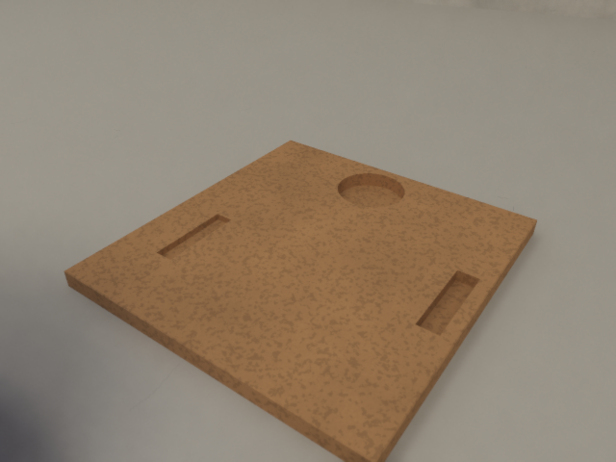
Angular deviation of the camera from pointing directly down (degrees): 55
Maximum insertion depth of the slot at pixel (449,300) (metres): 0.006
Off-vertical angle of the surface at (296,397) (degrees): 90
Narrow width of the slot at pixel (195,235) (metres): 0.009
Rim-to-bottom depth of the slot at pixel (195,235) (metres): 0.003
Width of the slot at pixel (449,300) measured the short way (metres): 0.011
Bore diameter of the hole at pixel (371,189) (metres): 0.037
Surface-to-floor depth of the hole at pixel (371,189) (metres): 0.008
